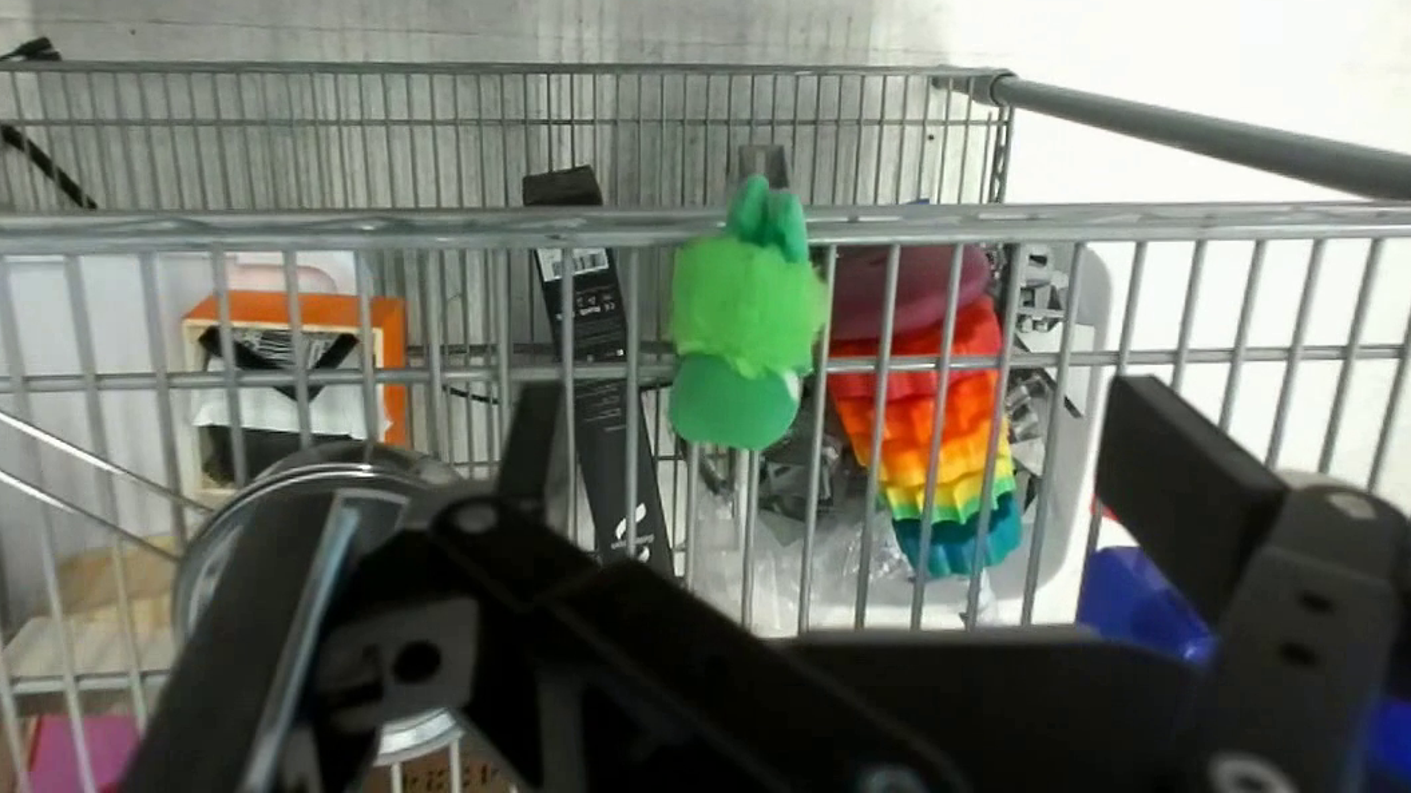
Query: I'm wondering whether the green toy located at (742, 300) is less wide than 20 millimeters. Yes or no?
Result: No
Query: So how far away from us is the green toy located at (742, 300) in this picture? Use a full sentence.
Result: Looking through the camera, the green toy located at (742, 300) is about 29.7 centimeters away.
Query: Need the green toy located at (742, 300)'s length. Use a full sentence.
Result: In real life, the green toy located at (742, 300) is about 9.2 centimeters long.
